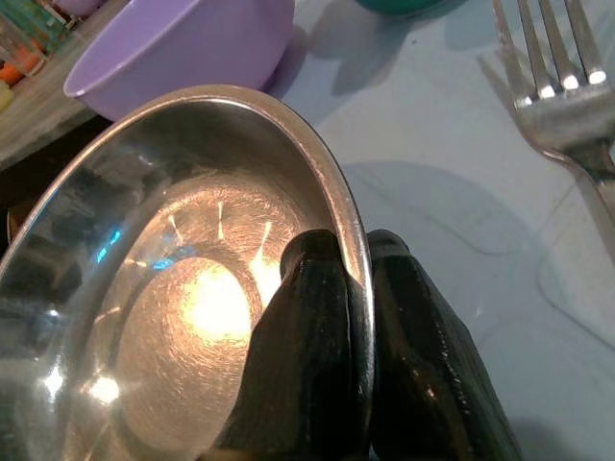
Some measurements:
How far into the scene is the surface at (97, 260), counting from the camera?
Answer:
6.6 in
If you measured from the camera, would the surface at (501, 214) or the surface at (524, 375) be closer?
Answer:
the surface at (524, 375)
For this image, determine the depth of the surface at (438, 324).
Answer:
2.5 in
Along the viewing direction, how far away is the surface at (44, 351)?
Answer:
6.2 in
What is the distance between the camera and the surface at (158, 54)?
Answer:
5.9 in
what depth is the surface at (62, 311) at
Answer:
6.4 in
